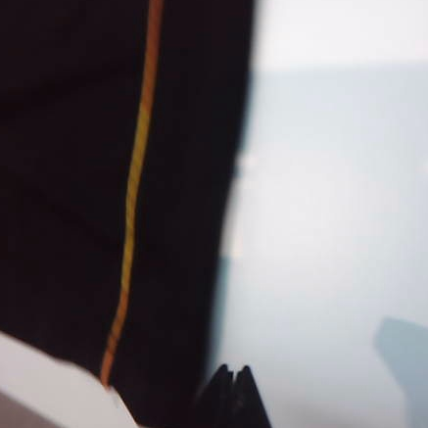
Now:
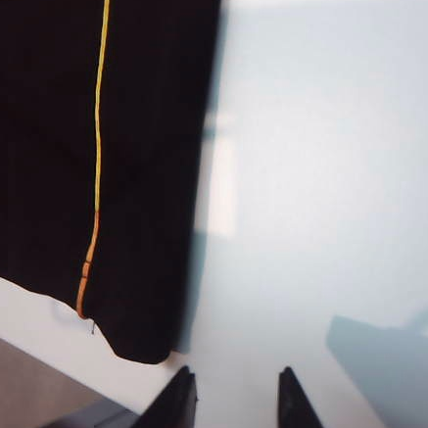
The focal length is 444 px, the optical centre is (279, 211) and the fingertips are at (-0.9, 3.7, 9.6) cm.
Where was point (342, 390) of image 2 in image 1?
out of view
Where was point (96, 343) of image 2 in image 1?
[118, 414]
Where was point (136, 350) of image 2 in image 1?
[157, 417]
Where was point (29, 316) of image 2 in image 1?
[53, 384]
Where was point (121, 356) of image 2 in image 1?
[143, 426]
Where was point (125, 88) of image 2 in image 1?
[155, 187]
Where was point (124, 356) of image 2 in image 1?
[146, 424]
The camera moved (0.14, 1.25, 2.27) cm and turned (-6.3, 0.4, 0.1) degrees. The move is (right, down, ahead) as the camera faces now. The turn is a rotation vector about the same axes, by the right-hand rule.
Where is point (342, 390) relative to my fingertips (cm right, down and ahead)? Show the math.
Match in image 1: out of view, so can't triangulate
Estimated depth ≈ 13.3 cm
Right of the camera = (x - centre x) * depth / focal length = (342 - 279) * 13.3 / 444 = 1.9 cm
Down from the camera = (y - centre y) * depth / focal length = (390 - 211) * 13.3 / 444 = 5.4 cm
Offset = (right, down, depth) - fingertips = (1.9, 5.4, 13.3) - (-0.9, 3.7, 9.6) = (2.8, 1.7, 3.7) cm
Between the fingers? no
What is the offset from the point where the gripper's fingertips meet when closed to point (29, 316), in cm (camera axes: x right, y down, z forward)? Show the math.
Match in image 1: (53, 384)
Lens distortion: small
Corrected for the turn = (53, 384) rotated by (6.3, -0.4, -0.1) degrees = (57, 331)
Disparity in x = 57 - 29 = 28 px
Pixels from centre = 57 - 279 = -222 px
Depth = (focal length * move right - pixels from centre * move ahead) / disparity = (444 * 0.14 - (-222) * 2.27) / 28 = (62.16 - (-503.94)) / 28 = 566.1 / 28 = 20.2 cm
Right of the camera = (x - centre x) * depth / focal length = (29 - 279) * 20.2 / 444 = -11.4 cm
Down from the camera = (y - centre y) * depth / focal length = (316 - 211) * 20.2 / 444 = 4.8 cm
Offset = (right, down, depth) - fingertips = (-11.4, 4.8, 20.2) - (-0.9, 3.7, 9.6) = (-10.5, 1.1, 10.6) cm
Between the fingers? no
